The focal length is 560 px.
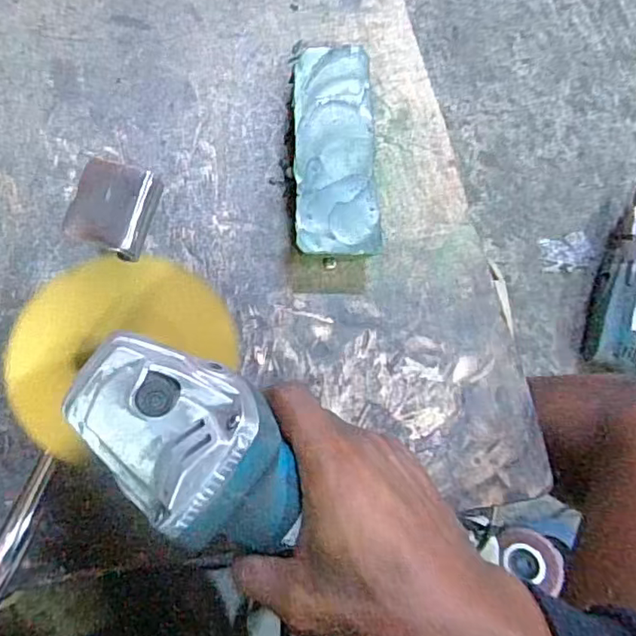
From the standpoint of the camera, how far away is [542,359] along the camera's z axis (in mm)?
922

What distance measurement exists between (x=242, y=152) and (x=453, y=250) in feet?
0.621

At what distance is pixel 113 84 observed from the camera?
447 millimetres

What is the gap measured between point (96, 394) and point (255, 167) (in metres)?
0.267

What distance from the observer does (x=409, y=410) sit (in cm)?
43.6

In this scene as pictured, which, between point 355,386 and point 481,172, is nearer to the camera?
point 355,386

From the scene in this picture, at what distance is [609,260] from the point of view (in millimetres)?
927

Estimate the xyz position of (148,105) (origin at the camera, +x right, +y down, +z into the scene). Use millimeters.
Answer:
(-148, -185, 447)

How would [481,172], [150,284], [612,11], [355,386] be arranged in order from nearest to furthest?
[150,284], [355,386], [481,172], [612,11]

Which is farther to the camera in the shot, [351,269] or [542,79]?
[542,79]

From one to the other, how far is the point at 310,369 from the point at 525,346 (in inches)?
23.02

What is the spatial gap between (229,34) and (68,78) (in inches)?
5.86

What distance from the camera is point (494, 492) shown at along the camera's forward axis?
1.429 ft

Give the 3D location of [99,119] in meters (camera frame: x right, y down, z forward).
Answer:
(-0.189, -0.172, 0.441)

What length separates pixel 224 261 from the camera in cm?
43.4

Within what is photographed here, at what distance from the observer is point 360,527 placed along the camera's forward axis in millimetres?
251

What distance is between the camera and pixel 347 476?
0.838 ft

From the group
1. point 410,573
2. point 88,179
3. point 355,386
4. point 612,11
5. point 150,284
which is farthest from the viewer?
point 612,11

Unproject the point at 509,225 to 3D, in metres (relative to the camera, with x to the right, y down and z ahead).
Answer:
(0.302, -0.157, 0.948)

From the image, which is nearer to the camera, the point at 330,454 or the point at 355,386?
the point at 330,454

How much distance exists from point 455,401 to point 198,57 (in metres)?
0.355

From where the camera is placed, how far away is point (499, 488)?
0.436 meters

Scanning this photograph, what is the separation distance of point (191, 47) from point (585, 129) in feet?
2.621
